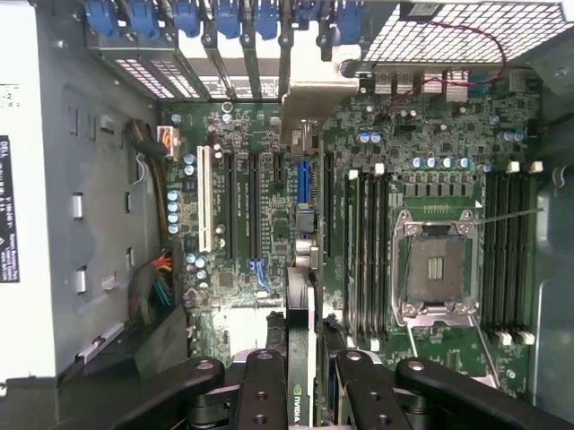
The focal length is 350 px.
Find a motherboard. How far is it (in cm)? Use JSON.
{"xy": [421, 181], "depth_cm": 30.1}
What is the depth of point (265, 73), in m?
0.23
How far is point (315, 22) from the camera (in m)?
0.18
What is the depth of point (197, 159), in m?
0.29
